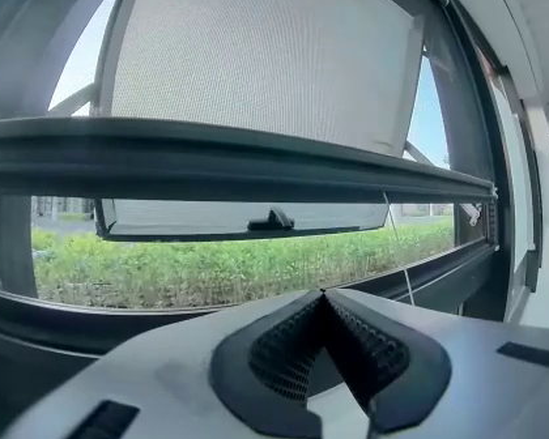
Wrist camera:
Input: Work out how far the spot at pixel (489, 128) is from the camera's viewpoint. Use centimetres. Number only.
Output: 26.2
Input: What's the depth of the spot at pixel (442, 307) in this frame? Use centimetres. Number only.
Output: 21.4
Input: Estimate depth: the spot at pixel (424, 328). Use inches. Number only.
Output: 2.2
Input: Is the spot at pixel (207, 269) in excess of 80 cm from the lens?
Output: Yes
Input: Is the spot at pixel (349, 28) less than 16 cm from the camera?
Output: No
